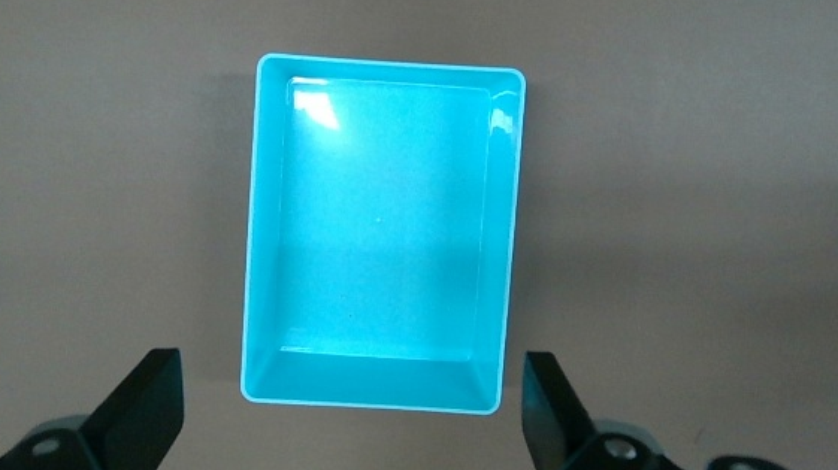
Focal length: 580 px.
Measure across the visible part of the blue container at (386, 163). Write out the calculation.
True span ≈ 24.9 cm
Edge pixels: (249, 227), (511, 243)
Span in pixels = √((511 − 249)² + (243 − 227)²) = 262 px
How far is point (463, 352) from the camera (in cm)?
63.9
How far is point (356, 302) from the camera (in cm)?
63.5
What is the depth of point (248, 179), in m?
0.626
